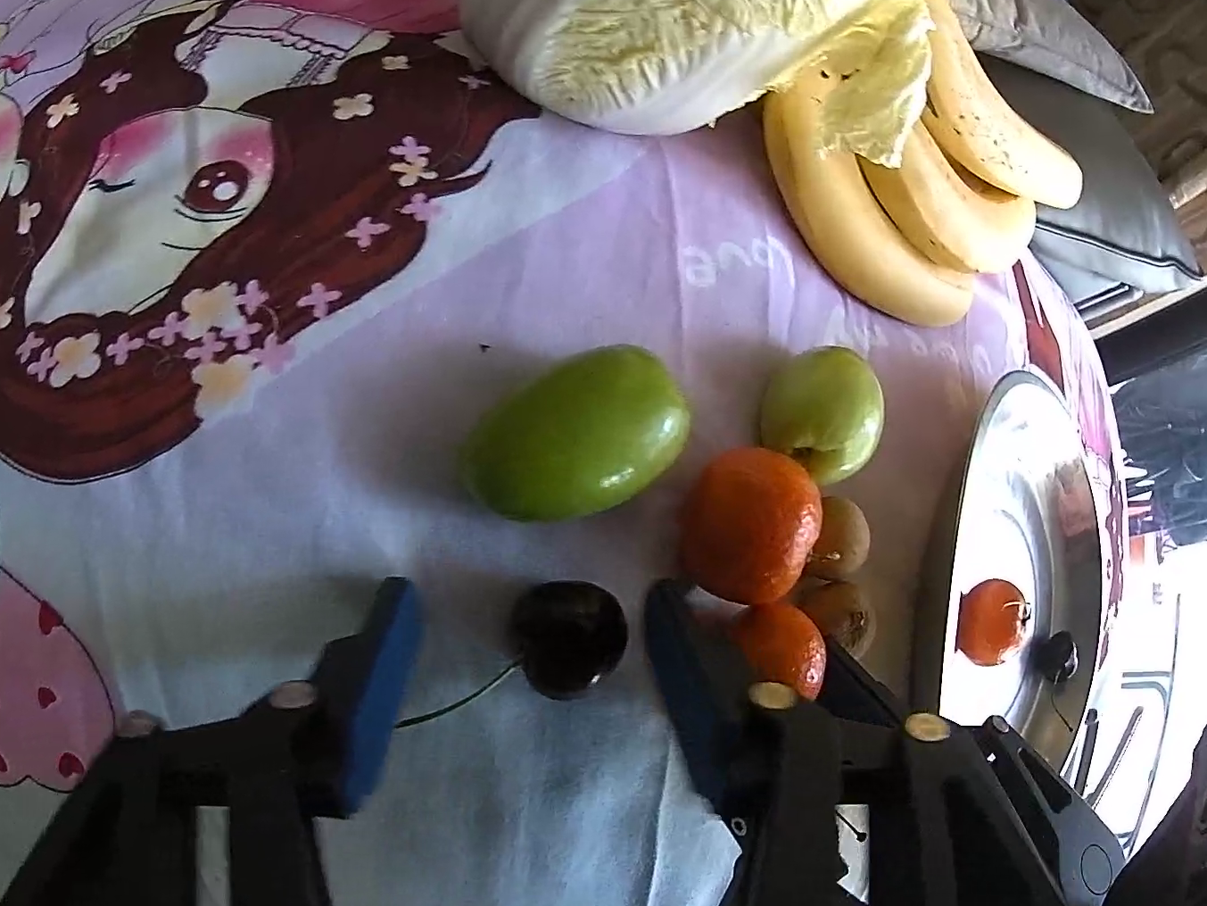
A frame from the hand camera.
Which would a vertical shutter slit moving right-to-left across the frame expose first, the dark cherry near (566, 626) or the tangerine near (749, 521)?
the tangerine
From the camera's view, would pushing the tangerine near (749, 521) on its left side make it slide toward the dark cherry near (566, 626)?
no
